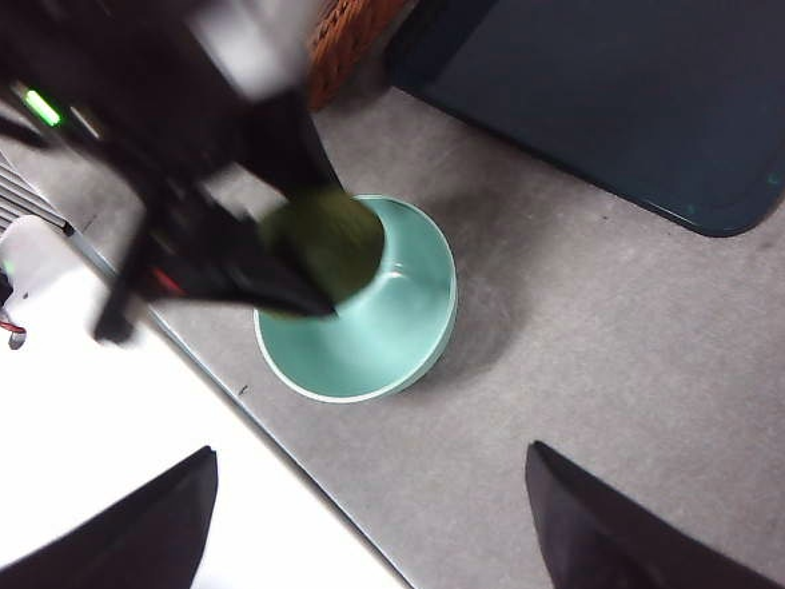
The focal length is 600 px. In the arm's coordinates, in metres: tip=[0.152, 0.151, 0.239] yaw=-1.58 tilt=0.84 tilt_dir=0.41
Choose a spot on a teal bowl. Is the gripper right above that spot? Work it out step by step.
Teal bowl: pixel (385, 337)
Going straight down, the gripper lands at: (542, 521)
Error right in the image ≈ -0.082 m
Error up in the image ≈ 0.106 m
Image right, in the arm's axes = (cos(yaw), sin(yaw)) = (cos(-1.58), sin(-1.58)) = (-0.009, -1.000)
Image up, in the arm's axes = (-sin(yaw), cos(yaw)) = (1.000, -0.009)
Move = error right × image right + error up × image up = -0.082 × (-0.009, -1.000) + 0.106 × (1.000, -0.009) = (0.107, 0.081) m
New position = tip + move = (0.152, 0.151) + (0.107, 0.081) = (0.259, 0.232) m
Length of the move = √(0.107² + 0.081²) = 0.134 m
Lined up (within 0.02 m)? 0.134 ≥ 0.02, so no
